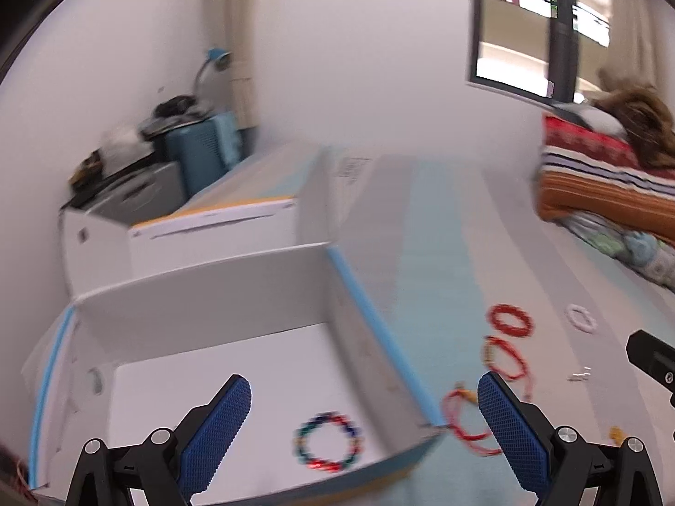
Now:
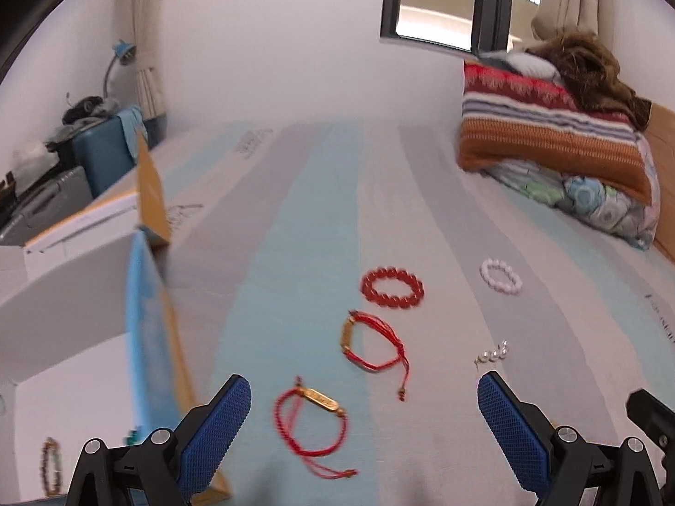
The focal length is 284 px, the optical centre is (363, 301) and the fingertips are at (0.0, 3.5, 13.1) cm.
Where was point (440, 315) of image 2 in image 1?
[545, 344]
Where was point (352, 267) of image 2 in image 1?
[478, 301]
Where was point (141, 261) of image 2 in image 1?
[353, 275]
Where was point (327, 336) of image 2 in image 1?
[472, 353]
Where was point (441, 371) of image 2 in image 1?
[549, 384]
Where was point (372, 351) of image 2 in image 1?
[506, 366]
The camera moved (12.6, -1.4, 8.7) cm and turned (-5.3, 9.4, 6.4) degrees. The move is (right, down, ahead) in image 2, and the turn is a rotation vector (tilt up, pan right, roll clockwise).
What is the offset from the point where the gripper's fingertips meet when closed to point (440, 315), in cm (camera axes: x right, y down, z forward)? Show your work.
In image 1: (545, 344)
Lens distortion: too large to triangulate
Estimated depth ~ 32.0 cm
Right of the camera ~ 8.9 cm
Down from the camera ~ 1.6 cm
From the fingertips = (right, down, depth) - fingertips = (8.9, 1.6, 32.0) - (0.0, 3.5, 13.1) = (8.9, -1.9, 18.9) cm
If I closed now, would that point be between the fingertips? no
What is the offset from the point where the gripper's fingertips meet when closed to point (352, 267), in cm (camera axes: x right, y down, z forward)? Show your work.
In image 1: (478, 301)
Lens distortion: too large to triangulate
Estimated depth ~ 37.4 cm
Right of the camera = (x - centre x) * depth / focal length = (352 - 363) * 37.4 / 284 = -1.4 cm
Down from the camera = (y - centre y) * depth / focal length = (267 - 301) * 37.4 / 284 = -4.5 cm
From the fingertips = (right, down, depth) - fingertips = (-1.4, -4.5, 37.4) - (0.0, 3.5, 13.1) = (-1.4, -8.0, 24.3) cm
If I closed now, would that point be between the fingertips? no
